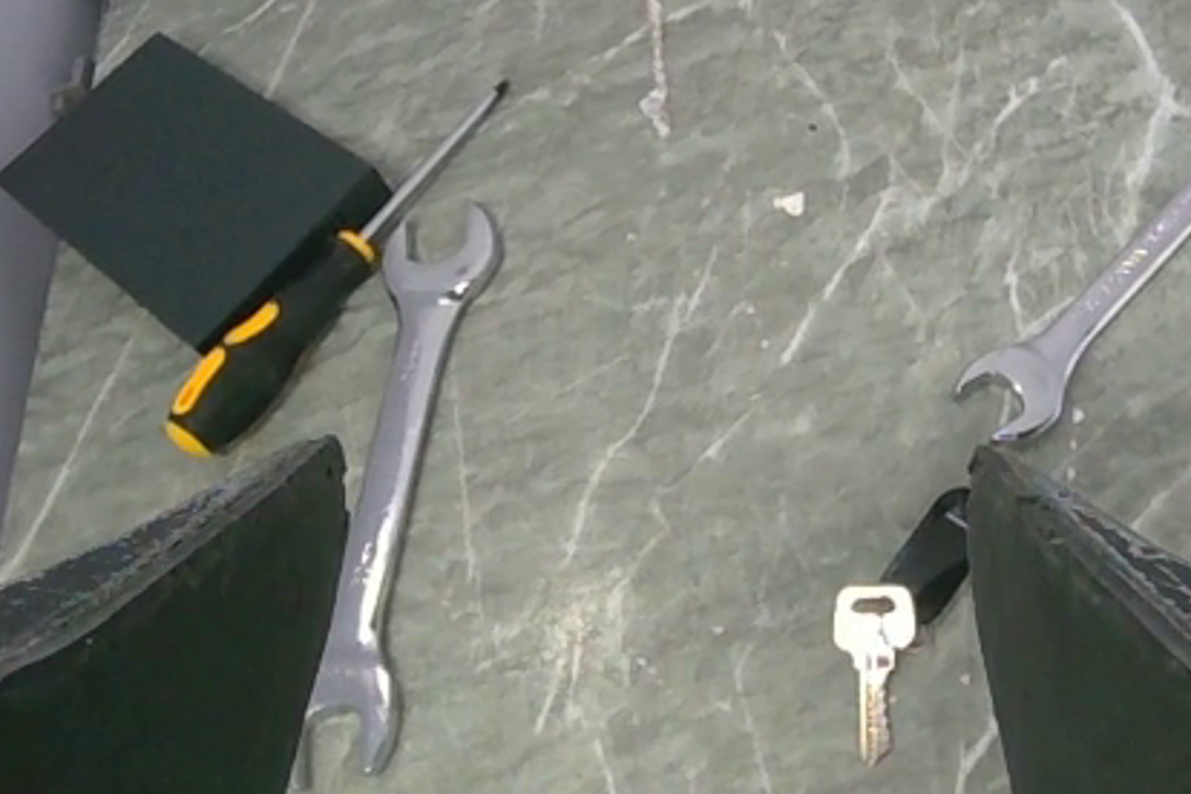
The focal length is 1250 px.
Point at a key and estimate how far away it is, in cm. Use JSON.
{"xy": [873, 608], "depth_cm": 39.0}
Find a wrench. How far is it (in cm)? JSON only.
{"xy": [1034, 369], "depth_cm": 41.5}
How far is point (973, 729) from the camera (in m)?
0.367
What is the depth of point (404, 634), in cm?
42.1
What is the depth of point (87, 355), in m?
0.515
